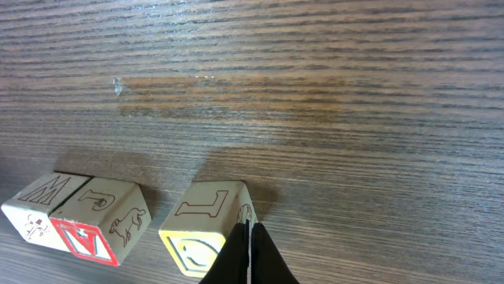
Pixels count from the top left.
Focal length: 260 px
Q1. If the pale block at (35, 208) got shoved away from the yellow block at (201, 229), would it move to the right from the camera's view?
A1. no

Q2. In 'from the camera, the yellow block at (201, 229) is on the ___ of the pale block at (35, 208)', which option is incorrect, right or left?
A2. left

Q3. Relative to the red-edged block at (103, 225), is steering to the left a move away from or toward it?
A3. toward

